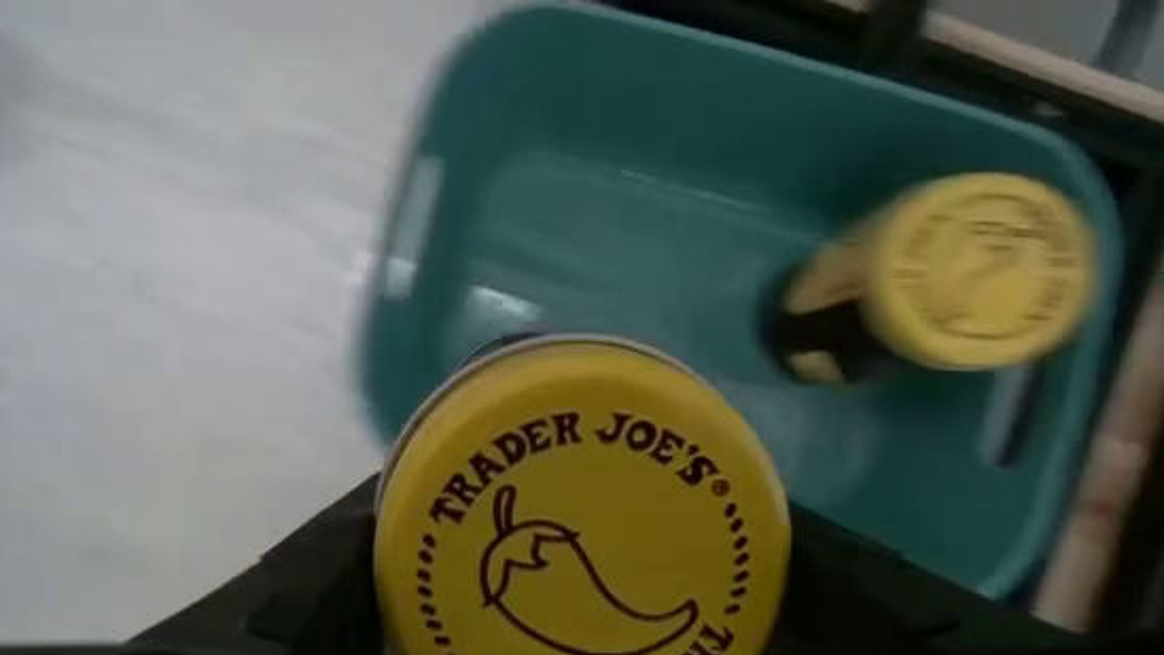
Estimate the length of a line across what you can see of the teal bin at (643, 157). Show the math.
Real span ≈ 20.9 cm
Opposite edges: (395, 197), (1099, 378)
Span in the image = √((1099 − 395)² + (378 − 197)²) = 727 px
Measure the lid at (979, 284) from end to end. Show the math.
Real span ≈ 4.8 cm
Opposite edges: (979, 174), (979, 367)
Span in the image = 367 − 174 = 193 px
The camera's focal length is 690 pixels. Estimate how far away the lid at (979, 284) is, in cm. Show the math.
Depth = focal length × real span ÷ span in the image = 690 × 4.8 ÷ 193 = 17.2 cm
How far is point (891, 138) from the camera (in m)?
0.21
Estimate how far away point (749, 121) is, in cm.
23.1
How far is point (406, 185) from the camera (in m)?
0.20
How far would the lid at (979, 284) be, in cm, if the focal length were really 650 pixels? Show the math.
Depth = focal length × real span ÷ span in the image = 650 × 4.8 ÷ 193 = 16.2 cm
